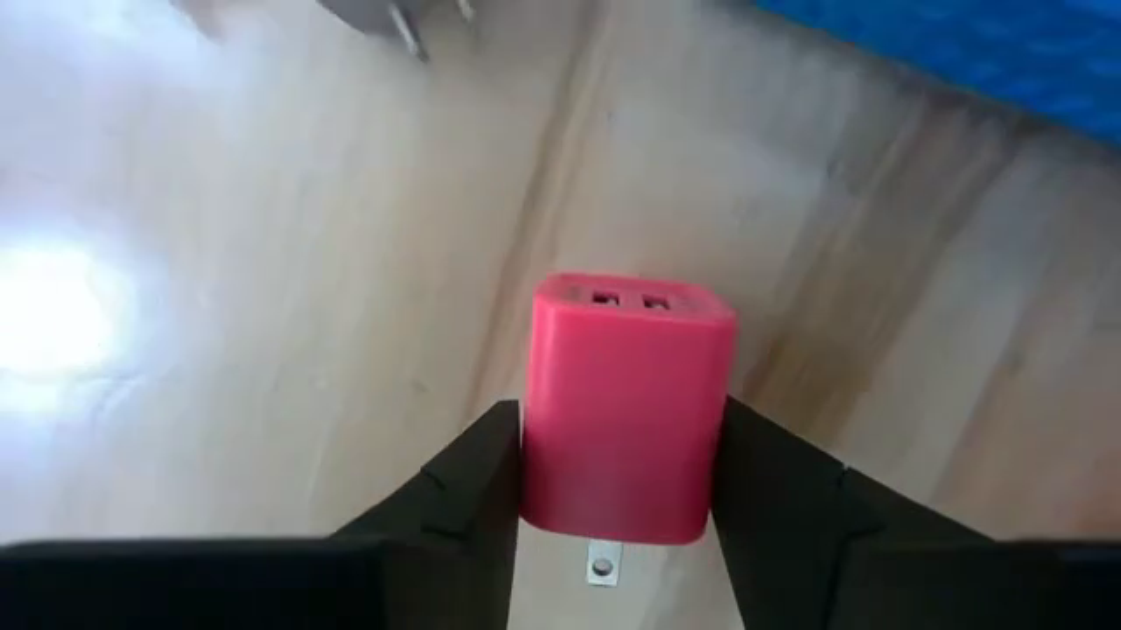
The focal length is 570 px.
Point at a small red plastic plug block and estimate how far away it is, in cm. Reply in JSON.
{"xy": [633, 343], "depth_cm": 8.6}
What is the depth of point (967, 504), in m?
0.116
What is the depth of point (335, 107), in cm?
12.9
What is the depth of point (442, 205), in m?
0.128
